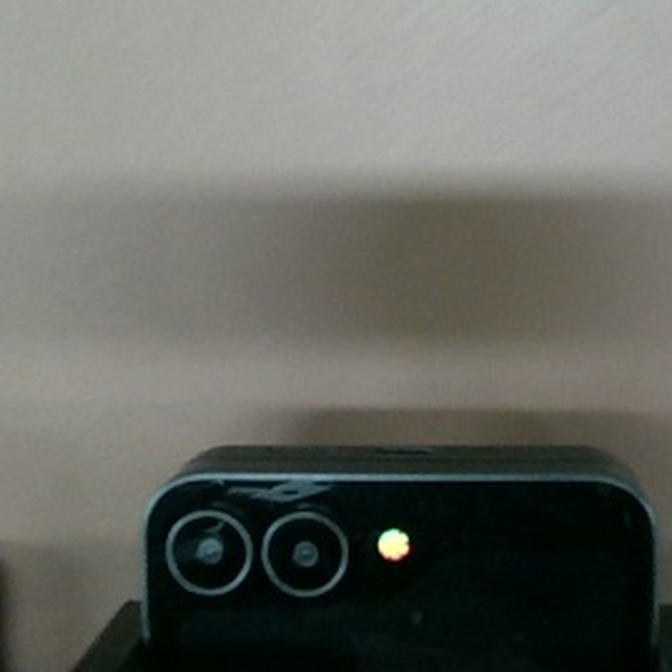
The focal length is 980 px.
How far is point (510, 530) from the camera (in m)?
0.13
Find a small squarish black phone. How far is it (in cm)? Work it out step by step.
Location: (399, 638)
Edges: (149, 654), (653, 654)
Size in the image = 653 − 149 = 504 px
True size ≈ 6.9 cm
Depth = focal length × true size / size in the image = 980 × 6.9 / 504 = 13.4 cm
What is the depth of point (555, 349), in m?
0.19
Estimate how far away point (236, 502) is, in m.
0.13
